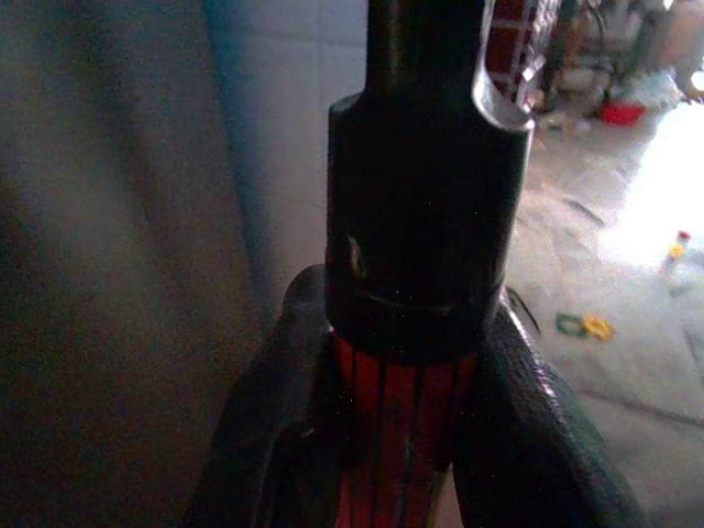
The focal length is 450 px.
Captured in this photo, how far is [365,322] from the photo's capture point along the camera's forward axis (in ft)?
0.197

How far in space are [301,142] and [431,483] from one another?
0.605 m

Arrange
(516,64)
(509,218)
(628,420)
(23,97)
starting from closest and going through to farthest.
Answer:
(509,218)
(23,97)
(516,64)
(628,420)

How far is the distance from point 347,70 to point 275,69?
11.1 cm

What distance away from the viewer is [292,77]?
0.587 m

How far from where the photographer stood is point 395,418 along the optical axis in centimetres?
6.6

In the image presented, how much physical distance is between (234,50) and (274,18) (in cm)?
8.3

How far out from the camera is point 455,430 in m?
0.070

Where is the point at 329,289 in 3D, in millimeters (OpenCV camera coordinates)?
(-4, 4, 64)

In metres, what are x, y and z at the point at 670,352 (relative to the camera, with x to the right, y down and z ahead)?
(0.768, 0.215, 1.091)

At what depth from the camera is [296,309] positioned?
0.248 ft

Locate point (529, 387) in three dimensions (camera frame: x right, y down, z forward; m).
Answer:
(0.023, 0.017, 0.060)

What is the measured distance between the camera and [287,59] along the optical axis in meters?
0.576

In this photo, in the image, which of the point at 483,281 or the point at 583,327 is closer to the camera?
the point at 483,281

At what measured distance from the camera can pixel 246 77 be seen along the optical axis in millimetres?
622

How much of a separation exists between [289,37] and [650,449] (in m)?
0.985

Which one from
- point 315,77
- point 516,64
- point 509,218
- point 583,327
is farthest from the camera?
point 583,327

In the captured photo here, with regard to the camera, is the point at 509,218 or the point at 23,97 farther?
the point at 23,97

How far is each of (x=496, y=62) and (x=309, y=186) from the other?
0.320 metres

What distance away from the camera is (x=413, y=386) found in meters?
0.062

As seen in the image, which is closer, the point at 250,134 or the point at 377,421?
the point at 377,421

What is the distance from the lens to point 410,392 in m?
0.063

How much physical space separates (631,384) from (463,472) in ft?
3.754
